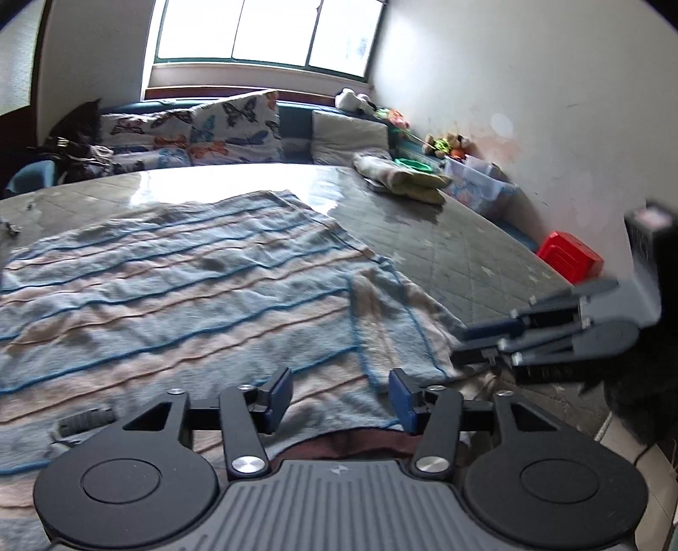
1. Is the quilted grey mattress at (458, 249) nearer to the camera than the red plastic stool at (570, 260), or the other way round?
Going with the quilted grey mattress.
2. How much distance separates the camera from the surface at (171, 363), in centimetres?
Close to 19cm.
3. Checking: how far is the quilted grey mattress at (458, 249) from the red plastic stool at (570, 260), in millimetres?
About 1135mm apart.
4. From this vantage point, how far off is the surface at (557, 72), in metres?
About 1.14m.
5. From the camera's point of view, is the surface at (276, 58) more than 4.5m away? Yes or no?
no
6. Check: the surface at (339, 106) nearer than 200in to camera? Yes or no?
yes
